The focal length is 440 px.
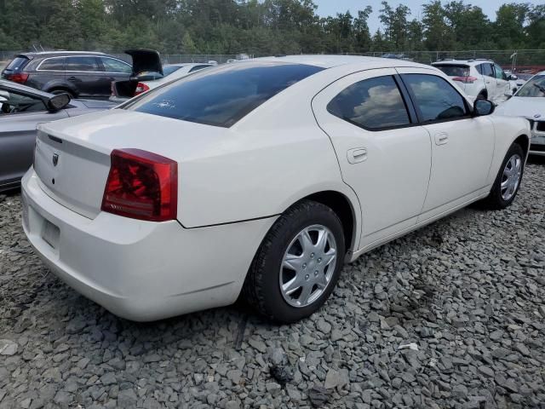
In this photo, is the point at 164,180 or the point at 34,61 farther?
the point at 34,61

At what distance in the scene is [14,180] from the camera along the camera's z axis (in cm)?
468

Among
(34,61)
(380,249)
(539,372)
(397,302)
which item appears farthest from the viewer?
(34,61)

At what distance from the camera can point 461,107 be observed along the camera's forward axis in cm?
375

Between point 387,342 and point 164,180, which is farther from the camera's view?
point 387,342

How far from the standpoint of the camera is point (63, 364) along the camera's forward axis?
228 centimetres

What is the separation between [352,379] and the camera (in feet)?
7.32

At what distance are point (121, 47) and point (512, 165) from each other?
72.3 m

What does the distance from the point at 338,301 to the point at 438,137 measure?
1.44 m

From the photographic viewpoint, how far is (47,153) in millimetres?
2512

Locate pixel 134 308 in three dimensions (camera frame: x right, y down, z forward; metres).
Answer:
(-0.63, 0.47, 2.03)

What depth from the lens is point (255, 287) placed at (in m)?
2.37

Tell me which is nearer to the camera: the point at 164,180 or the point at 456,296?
the point at 164,180

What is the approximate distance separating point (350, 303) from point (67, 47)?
7147 centimetres

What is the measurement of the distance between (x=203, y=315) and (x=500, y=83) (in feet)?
47.1

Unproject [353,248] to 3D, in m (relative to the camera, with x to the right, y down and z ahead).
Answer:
(0.53, 0.28, 2.88)

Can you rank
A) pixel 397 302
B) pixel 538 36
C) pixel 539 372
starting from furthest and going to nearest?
pixel 538 36 → pixel 397 302 → pixel 539 372

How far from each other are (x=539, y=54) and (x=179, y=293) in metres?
34.2

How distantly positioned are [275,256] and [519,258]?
231 centimetres

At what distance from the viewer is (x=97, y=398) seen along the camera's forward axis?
208cm

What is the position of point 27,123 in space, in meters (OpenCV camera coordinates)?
(-2.60, -0.85, 4.71)

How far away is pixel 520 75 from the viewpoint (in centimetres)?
2266

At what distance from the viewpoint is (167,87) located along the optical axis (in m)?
3.16
